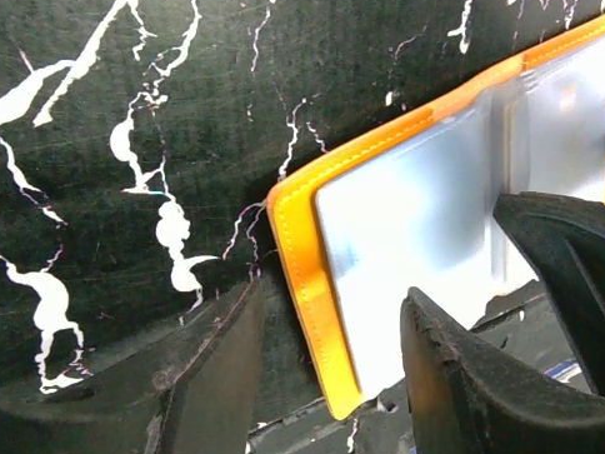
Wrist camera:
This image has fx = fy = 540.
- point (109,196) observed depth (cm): 12.9
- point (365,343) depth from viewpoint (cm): 19.2
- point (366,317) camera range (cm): 18.6
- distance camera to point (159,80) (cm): 12.2
